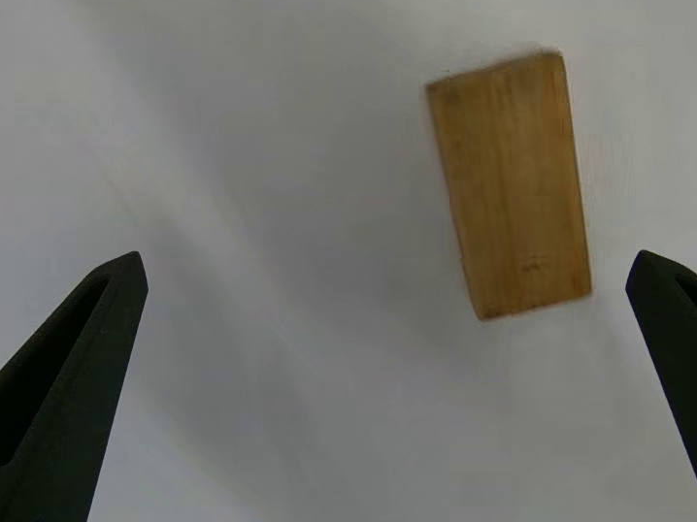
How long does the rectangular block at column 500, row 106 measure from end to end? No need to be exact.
about 7 cm

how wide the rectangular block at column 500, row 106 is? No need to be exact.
about 4 cm

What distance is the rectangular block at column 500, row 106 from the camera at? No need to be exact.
about 17 cm

